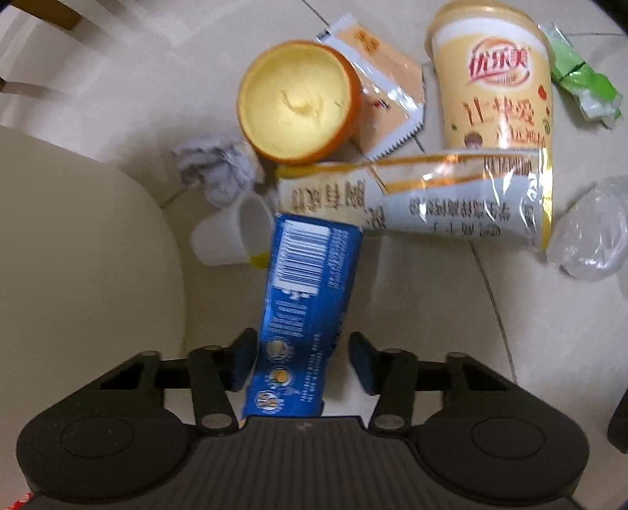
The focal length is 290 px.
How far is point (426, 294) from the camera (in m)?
0.163
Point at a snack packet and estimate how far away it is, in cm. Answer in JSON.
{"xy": [378, 57], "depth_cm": 15.5}
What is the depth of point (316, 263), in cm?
11.7
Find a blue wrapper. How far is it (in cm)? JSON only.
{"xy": [314, 255], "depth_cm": 11.7}
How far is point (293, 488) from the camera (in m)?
0.040
